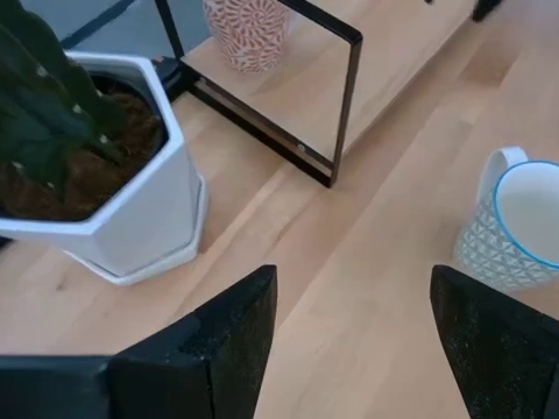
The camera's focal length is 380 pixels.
Looking at pixel (459, 322) and pixel (355, 333), what sits nearer the lens is pixel (459, 322).
From where the picture was taken, pixel (320, 93) is about 14.8 inches away.
The z-distance from the camera to pixel (522, 200) is 11.1 inches.
The estimated depth of pixel (420, 320) from the camera is 12.5 inches.
Checking pixel (96, 349) against pixel (150, 157), the one with less depth is pixel (150, 157).
Going straight from pixel (459, 322) to pixel (150, 157) covers 8.4 inches.
From pixel (96, 349) to pixel (355, 333) it is 8.4 inches.
The distance from pixel (420, 320) to pixel (320, 93) is 9.3 inches.
